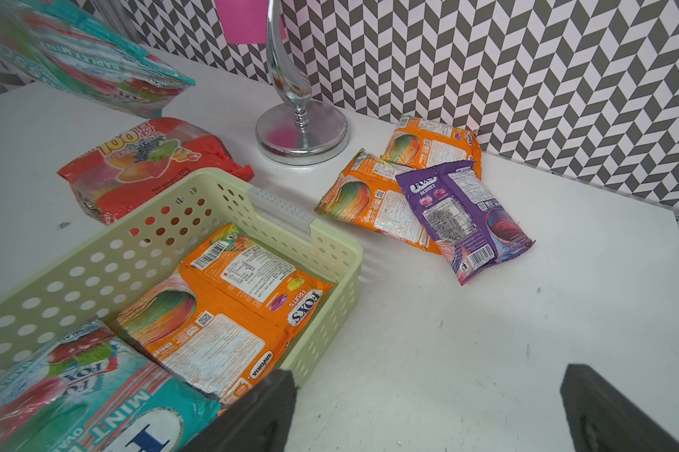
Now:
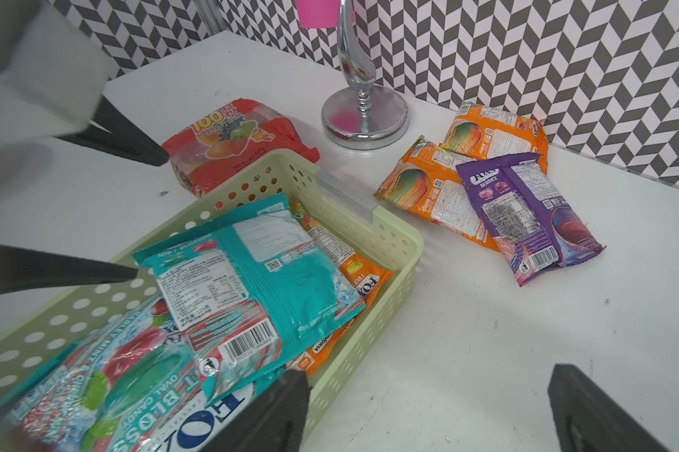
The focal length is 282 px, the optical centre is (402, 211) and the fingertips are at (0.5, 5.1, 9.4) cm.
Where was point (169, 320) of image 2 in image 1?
[71, 366]
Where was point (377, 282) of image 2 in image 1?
[320, 296]
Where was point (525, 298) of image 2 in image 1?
[467, 295]
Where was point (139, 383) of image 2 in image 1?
[31, 444]
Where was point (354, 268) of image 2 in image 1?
[294, 285]
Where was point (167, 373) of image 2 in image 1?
[69, 427]
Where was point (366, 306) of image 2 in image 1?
[306, 321]
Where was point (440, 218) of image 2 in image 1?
[383, 227]
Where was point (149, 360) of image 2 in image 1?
[43, 416]
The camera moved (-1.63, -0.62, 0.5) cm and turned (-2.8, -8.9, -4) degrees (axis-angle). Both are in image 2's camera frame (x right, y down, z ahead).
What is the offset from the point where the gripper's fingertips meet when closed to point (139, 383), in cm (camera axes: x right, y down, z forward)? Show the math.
In image 1: (31, 444)
Lens distortion: small, but non-square pixels can throw off triangulation
Depth by eye ~ 21.2 cm
Right of the camera ~ -19.9 cm
Down from the camera ~ 12.1 cm
From the fingertips = (right, down, depth) - fingertips = (-19.9, 12.1, 21.2) - (0.5, 5.1, 9.4) = (-20.4, 7.0, 11.8) cm
Between the fingers? no
